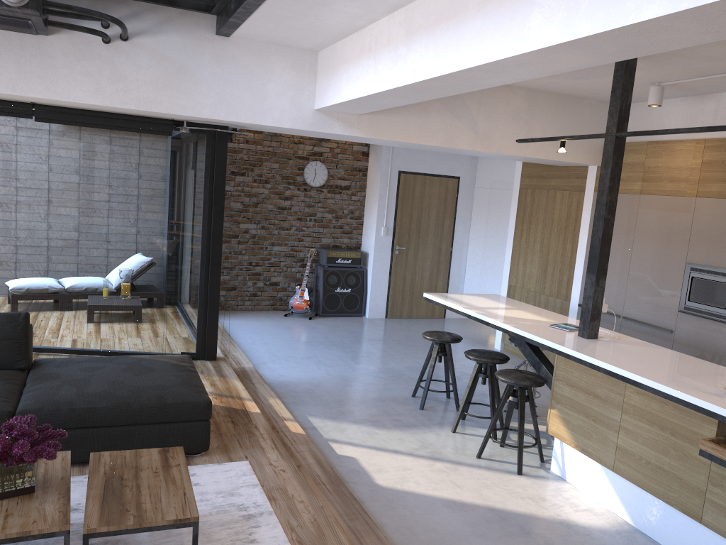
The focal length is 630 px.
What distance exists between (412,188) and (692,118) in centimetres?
410

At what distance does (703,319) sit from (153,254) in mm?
4661

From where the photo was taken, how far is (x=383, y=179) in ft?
28.8

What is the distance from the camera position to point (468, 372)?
6.69 metres

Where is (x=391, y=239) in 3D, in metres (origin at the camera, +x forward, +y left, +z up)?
(8.99, -0.40, 0.61)

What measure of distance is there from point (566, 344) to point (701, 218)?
1994mm

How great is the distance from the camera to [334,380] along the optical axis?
599cm

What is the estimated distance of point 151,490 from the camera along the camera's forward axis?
99.5 inches

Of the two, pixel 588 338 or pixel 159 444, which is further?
pixel 588 338

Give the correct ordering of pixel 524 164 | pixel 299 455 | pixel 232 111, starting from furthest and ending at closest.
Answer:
pixel 524 164, pixel 232 111, pixel 299 455

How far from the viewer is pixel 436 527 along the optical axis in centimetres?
350

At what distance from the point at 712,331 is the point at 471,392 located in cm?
202

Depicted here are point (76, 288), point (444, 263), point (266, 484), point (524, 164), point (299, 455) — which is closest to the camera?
point (266, 484)

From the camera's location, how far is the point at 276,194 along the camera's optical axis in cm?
872

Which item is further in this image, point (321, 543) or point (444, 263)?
point (444, 263)

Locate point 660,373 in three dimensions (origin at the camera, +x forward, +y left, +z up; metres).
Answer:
(3.66, -1.73, -0.53)

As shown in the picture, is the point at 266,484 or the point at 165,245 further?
the point at 165,245

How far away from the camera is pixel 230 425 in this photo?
4174mm

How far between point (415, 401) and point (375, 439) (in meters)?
1.02

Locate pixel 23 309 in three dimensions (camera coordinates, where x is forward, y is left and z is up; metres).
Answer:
(5.41, 2.92, -0.24)

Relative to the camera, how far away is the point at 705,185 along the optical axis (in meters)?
5.19

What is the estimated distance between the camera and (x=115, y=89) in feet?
14.7

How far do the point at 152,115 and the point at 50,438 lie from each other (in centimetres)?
314
